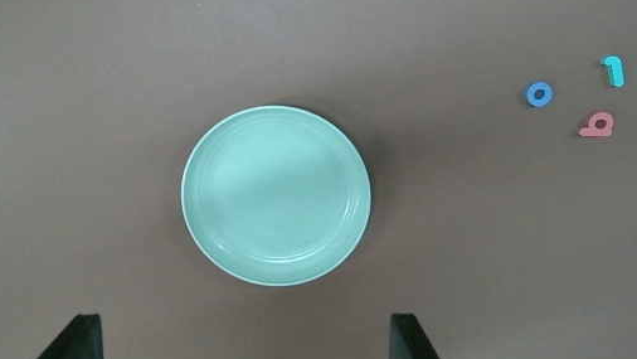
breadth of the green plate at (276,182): 19.7 cm
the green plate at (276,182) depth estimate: 52.1 cm
